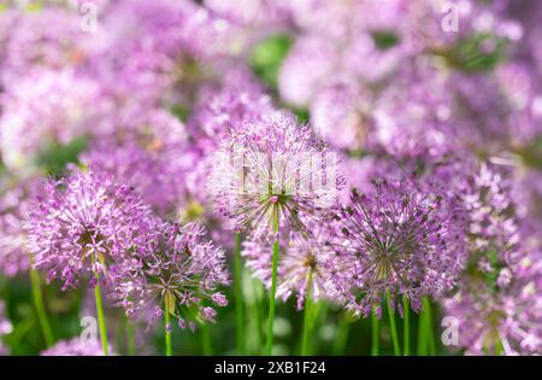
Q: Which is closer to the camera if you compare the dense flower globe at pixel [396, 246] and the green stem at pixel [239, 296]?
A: The dense flower globe.
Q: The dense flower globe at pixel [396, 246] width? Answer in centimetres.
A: 8.9 cm.
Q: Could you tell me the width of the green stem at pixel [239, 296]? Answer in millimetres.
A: 5 mm.
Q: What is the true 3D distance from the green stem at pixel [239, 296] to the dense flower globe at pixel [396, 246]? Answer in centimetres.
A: 18.1 cm.
